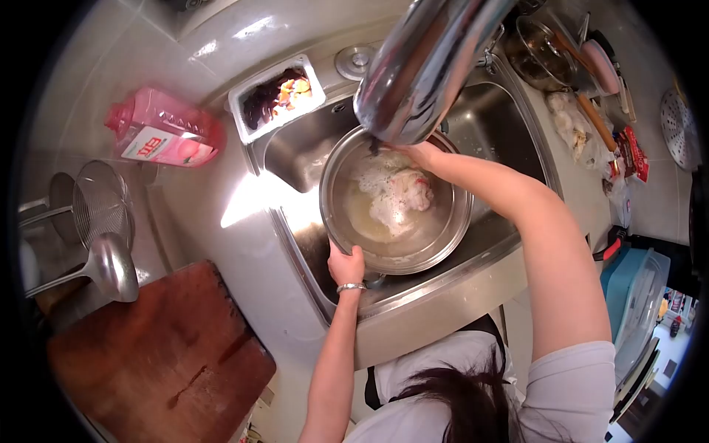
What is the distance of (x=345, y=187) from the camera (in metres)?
0.554

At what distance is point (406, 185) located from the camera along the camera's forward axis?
1.840 ft

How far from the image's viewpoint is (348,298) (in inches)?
14.91

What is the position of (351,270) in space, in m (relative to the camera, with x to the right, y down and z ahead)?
(-0.021, 0.083, 0.391)

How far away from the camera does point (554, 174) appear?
374mm

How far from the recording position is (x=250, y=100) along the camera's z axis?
31.3 centimetres

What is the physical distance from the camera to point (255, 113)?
0.316m

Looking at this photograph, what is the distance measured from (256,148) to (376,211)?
320 millimetres

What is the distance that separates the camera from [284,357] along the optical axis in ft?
1.278

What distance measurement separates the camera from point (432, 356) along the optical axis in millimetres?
368

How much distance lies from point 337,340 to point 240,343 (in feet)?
0.606

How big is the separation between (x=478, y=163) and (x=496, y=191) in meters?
0.061

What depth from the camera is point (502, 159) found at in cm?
53.5

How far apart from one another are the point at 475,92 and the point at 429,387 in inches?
22.99

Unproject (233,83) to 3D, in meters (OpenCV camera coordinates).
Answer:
(-0.226, -0.242, 0.288)

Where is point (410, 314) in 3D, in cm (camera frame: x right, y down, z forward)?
(8.6, 16.7, 38.5)

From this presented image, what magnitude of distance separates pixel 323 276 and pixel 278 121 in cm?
31.0
